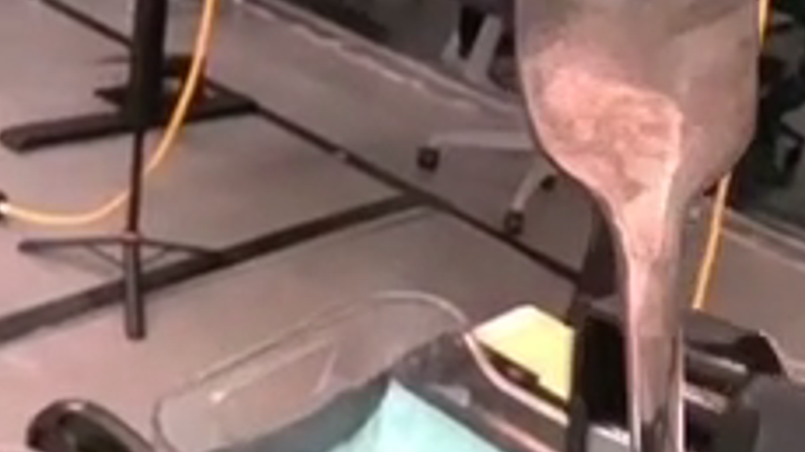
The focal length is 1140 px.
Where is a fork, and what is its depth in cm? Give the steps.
Pixel: (642, 36)
Edge pixels: (533, 131), (750, 131)
Size in the image = 750 - 533 = 217 px
Physical size ≈ 2.2 cm
Distance from the camera = focal length * physical size / size in the image = 1140 * 2.2 / 217 = 11.6 cm
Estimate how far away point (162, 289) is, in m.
2.33
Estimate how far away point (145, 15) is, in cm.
271.5
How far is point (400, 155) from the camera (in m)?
3.20
